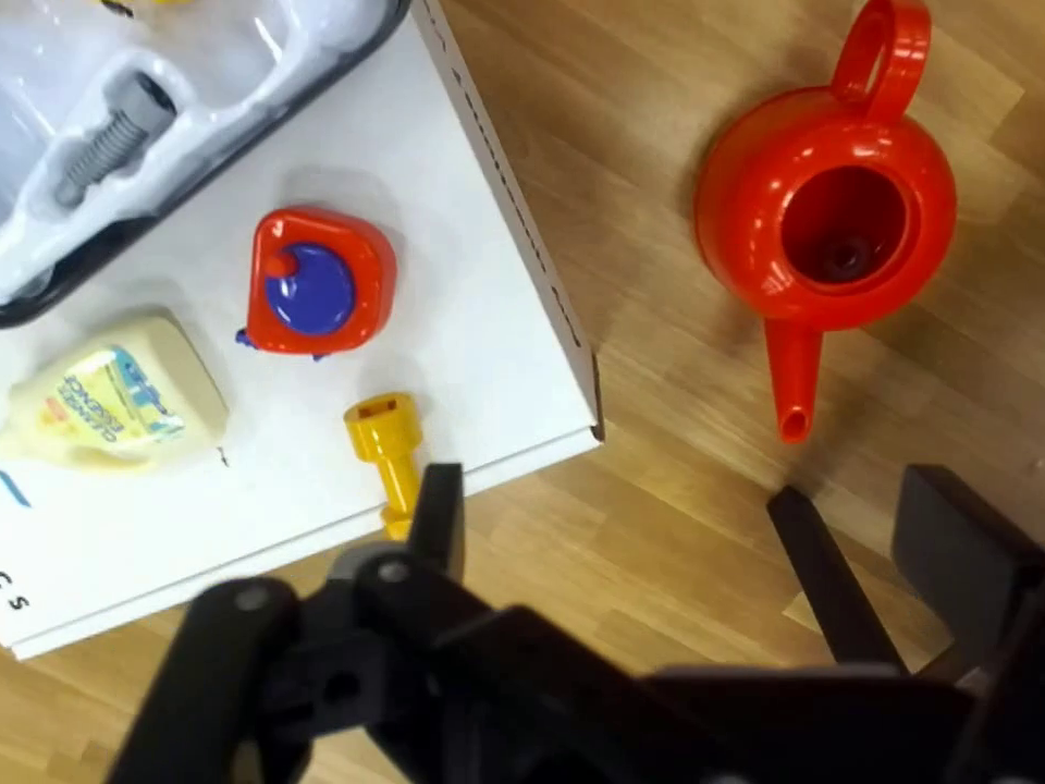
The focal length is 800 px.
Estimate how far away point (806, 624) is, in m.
0.51
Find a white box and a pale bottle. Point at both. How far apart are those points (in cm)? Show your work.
White box: pixel (274, 468), depth ≈ 36.1 cm
Pale bottle: pixel (117, 397), depth ≈ 31.7 cm
Offset in the image plane ≈ 5.8 cm
Depth offset = 36.1 − 31.7 = 4.4 cm
Distance = √(offset in the image plane² + depth offset²) = √(5.8² + 4.4²) = 7.3 cm
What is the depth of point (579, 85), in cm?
39.5
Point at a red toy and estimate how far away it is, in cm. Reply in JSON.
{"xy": [321, 289], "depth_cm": 29.4}
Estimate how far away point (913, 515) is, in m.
0.15
